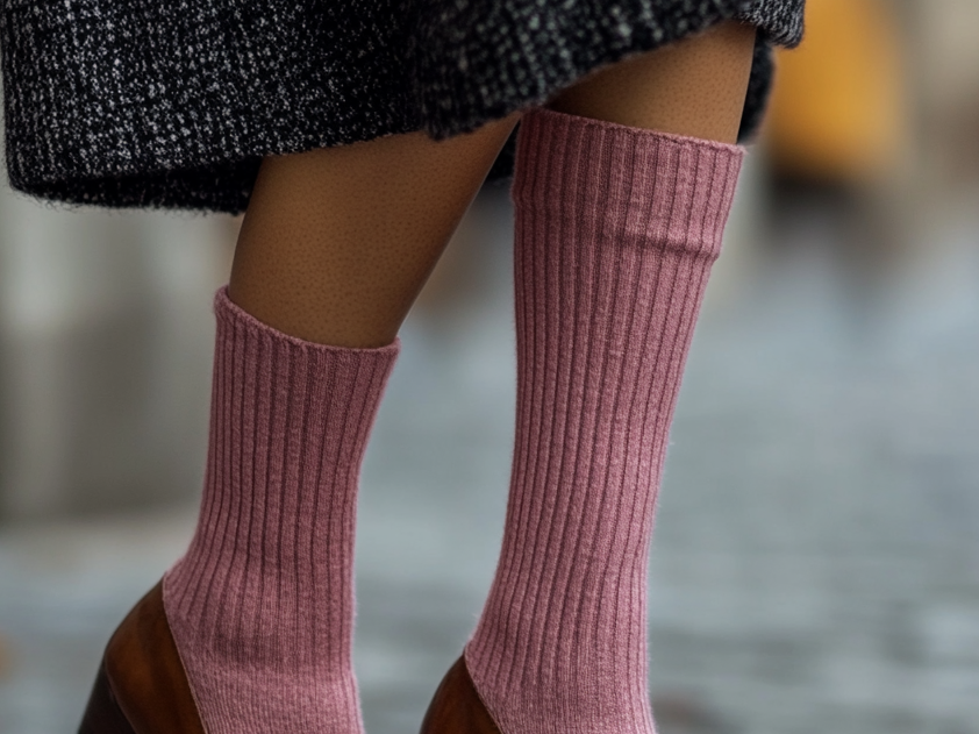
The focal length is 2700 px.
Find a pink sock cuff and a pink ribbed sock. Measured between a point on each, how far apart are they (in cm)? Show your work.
Pink sock cuff: pixel (626, 179), depth ≈ 120.1 cm
Pink ribbed sock: pixel (598, 491), depth ≈ 122.6 cm
Offset across the image ≈ 13.9 cm
Depth offset = 122.6 - 120.1 = 2.5 cm
Total distance = √(offset across the image² + depth offset²) = √(13.9² + 2.5²) = 14.1 cm
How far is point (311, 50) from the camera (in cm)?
119.1
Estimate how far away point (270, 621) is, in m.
1.272
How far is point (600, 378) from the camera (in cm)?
121.9
